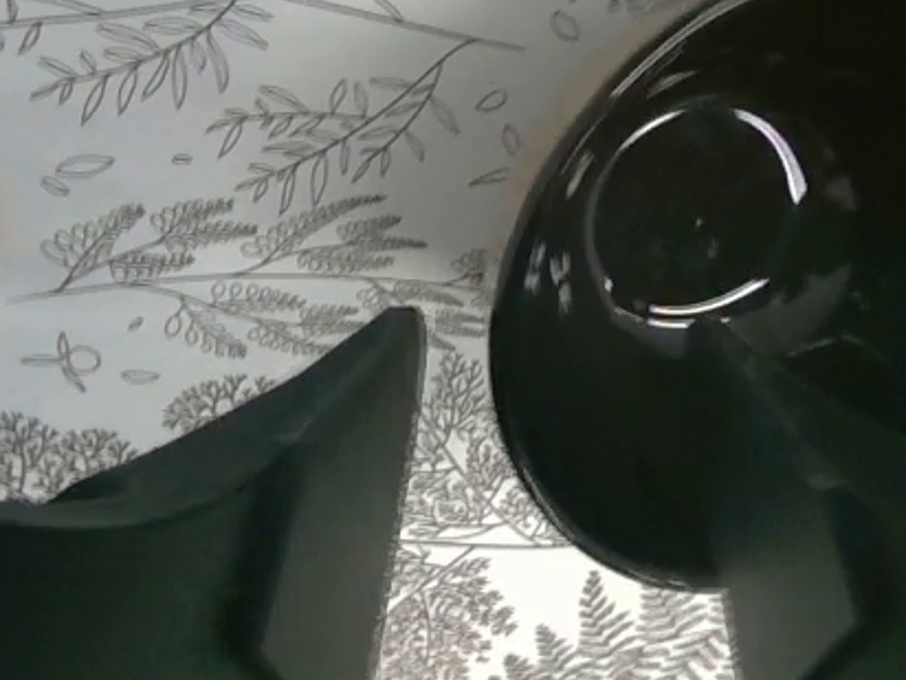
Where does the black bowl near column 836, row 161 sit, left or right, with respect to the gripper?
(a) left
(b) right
(b) right

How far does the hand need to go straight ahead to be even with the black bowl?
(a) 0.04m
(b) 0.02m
(a) 0.04m

